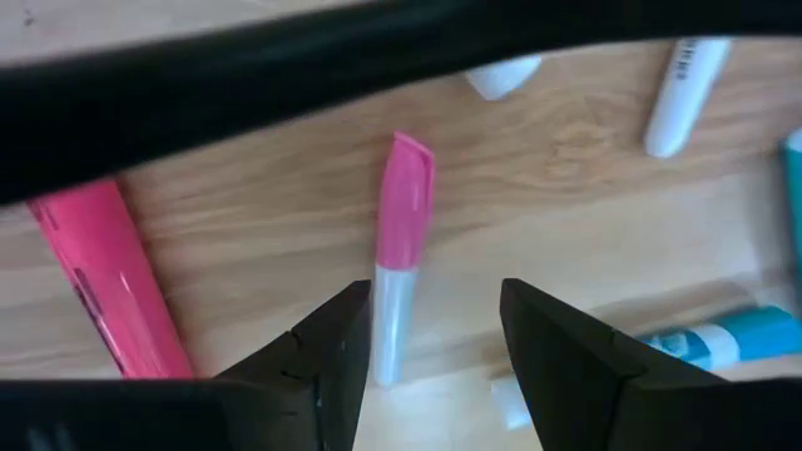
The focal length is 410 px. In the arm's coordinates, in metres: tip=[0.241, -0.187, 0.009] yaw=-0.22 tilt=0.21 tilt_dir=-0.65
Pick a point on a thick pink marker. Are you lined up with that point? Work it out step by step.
Thick pink marker: pixel (107, 276)
Spot straight below the gripper: (423, 263)
Gap right in the image: about -0.085 m
Gap up in the image: about 0.010 m, ignoring height (the point only appears below the landing spot because of the viewpoint)
Image right, in the arm's axes = (cos(yaw), sin(yaw)) = (cos(-0.22), sin(-0.22)) = (0.976, -0.218)
Image up, in the arm's axes = (-sin(yaw), cos(yaw)) = (0.218, 0.976)
Move = gap right * image right + gap up * image up = -0.085 * (0.976, -0.218) + 0.010 * (0.218, 0.976) = (-0.081, 0.028) m
New position = tip + move = (0.241, -0.187) + (-0.081, 0.028) = (0.160, -0.159) m
Length of the move = sqrt((-0.081)^2 + 0.028^2) = 0.086 m
Lined up (within 0.02 m)? 0.086 >= 0.02, so no
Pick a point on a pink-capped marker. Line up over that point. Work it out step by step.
Pink-capped marker: pixel (401, 214)
Spot straight below the gripper: (423, 263)
Gap right in the image: about -0.008 m
Gap up in the image: about 0.019 m
Image right, in the arm's axes = (cos(yaw), sin(yaw)) = (cos(-0.22), sin(-0.22)) = (0.976, -0.218)
Image up, in the arm's axes = (-sin(yaw), cos(yaw)) = (0.218, 0.976)
Move = gap right * image right + gap up * image up = -0.008 * (0.976, -0.218) + 0.019 * (0.218, 0.976) = (-0.004, 0.020) m
New position = tip + move = (0.241, -0.187) + (-0.004, 0.020) = (0.237, -0.167) m
Length of the move = sqrt((-0.004)^2 + 0.020^2) = 0.02040 m
Lined up before the move (within 0.02 m)? 0.02040 >= 0.02, so no
